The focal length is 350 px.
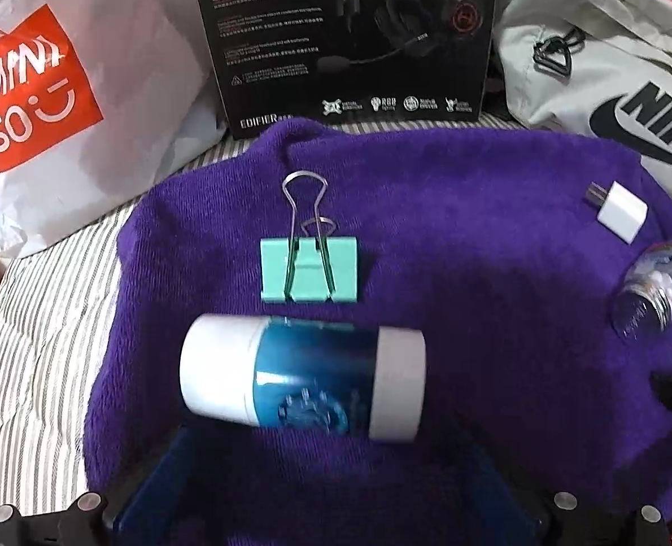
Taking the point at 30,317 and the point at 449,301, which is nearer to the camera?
the point at 449,301

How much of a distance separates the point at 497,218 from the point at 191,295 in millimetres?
164

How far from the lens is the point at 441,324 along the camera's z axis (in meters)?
0.139

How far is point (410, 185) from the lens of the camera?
0.620 feet

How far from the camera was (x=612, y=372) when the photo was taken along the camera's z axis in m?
0.117

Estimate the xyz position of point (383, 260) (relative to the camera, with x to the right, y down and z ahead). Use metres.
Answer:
(0.022, -0.006, 0.162)

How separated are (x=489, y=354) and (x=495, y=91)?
0.920ft

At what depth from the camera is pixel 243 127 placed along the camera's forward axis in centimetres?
25.2

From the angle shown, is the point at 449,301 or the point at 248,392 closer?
the point at 248,392

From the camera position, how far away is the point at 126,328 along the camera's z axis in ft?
0.369

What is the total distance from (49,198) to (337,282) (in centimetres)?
20.2

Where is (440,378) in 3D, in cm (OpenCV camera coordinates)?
(4.0, 3.9, 12.4)

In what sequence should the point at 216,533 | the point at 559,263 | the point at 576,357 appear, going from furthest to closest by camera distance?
1. the point at 559,263
2. the point at 576,357
3. the point at 216,533

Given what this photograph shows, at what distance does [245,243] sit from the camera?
0.169 m

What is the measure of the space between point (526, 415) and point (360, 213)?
0.126 metres

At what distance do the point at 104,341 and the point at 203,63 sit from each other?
0.202 metres

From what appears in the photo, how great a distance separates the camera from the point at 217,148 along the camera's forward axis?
0.847ft

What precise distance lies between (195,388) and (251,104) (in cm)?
21.7

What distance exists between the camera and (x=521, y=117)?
260 millimetres

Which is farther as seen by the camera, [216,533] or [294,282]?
[294,282]

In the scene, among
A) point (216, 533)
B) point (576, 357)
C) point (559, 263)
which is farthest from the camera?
point (559, 263)

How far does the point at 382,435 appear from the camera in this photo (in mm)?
92

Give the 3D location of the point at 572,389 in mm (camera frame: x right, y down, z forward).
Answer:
(101, 44, 115)
